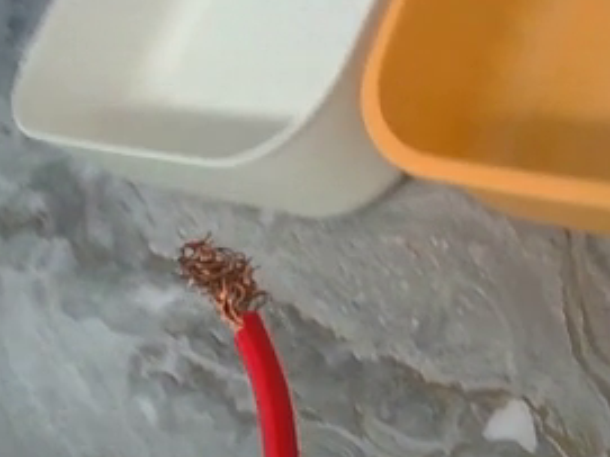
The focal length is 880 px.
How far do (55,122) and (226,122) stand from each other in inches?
3.92

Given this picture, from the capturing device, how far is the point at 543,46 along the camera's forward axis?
0.374 m

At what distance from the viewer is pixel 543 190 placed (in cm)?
26.8

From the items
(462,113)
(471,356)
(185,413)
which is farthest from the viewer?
(185,413)

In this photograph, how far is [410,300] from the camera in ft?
1.216

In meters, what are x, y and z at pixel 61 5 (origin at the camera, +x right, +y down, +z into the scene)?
(-0.142, -0.129, 0.521)

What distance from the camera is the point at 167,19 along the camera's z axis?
0.566m

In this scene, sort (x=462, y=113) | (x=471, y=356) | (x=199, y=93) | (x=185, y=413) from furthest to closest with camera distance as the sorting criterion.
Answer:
1. (x=199, y=93)
2. (x=185, y=413)
3. (x=462, y=113)
4. (x=471, y=356)

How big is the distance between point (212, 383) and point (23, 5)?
51.3 cm

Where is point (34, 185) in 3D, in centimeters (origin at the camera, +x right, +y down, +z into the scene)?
(-18.7, -2.9, 61.0)

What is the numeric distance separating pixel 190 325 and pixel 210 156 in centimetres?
9.8

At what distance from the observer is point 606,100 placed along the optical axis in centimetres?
34.8

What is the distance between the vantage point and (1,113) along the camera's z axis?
0.691 metres

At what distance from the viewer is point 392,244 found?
0.390 metres

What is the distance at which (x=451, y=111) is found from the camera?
36.0cm

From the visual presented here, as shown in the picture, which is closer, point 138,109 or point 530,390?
point 530,390

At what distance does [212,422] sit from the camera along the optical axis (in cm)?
41.1

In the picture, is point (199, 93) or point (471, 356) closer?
point (471, 356)

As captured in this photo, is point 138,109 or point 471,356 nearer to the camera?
point 471,356

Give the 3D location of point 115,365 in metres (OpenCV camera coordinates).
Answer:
(-0.103, 0.075, 0.473)

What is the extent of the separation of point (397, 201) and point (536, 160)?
6.9cm

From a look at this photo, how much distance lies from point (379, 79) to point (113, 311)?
0.235m

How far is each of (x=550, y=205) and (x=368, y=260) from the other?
12.7 centimetres
